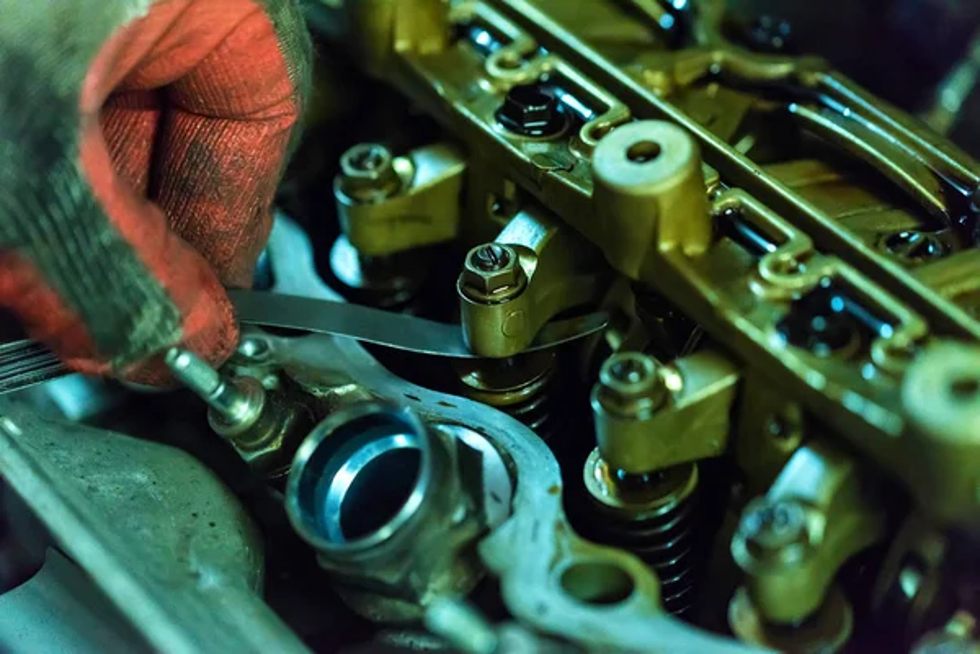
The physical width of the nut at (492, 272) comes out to 1.0 cm.
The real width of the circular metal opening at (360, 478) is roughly 2.7 cm.
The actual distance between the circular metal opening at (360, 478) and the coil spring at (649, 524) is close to 5.1 cm.
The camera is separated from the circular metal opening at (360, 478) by 31.6 cm.
